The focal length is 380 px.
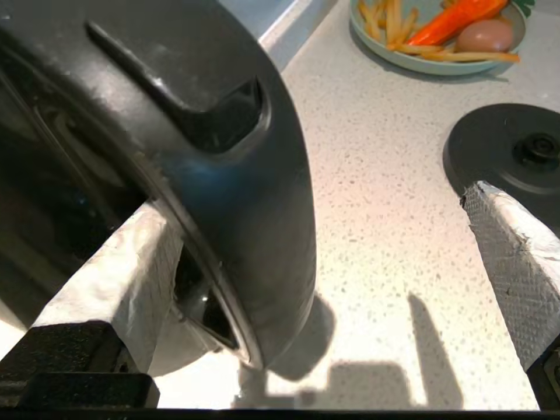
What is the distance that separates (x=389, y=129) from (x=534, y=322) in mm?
298

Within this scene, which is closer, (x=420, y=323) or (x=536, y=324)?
(x=536, y=324)

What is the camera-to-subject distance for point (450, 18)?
0.406 metres

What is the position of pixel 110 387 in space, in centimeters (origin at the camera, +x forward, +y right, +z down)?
(6.1, -2.8, 2.9)

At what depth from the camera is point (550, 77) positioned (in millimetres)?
396

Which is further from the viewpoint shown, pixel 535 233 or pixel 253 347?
pixel 253 347

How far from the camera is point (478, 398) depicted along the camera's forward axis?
8.82 inches

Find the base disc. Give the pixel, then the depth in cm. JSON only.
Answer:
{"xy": [533, 161], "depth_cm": 30.1}

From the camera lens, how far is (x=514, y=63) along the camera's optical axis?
41.2 cm

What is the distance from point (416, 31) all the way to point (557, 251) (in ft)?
1.412

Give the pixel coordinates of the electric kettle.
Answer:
(113, 145)

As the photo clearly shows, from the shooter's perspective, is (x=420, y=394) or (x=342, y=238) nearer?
(x=420, y=394)

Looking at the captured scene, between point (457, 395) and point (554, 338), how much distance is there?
18.6cm

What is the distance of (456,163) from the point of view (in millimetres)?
316

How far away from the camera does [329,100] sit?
380 mm

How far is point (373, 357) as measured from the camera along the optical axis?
24.0 cm

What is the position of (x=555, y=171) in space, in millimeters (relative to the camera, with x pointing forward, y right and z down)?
(300, 228, -32)

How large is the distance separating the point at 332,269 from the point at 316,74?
0.748 ft

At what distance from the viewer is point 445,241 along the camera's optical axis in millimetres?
286

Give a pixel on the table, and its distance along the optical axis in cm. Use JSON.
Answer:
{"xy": [387, 233], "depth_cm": 29.2}
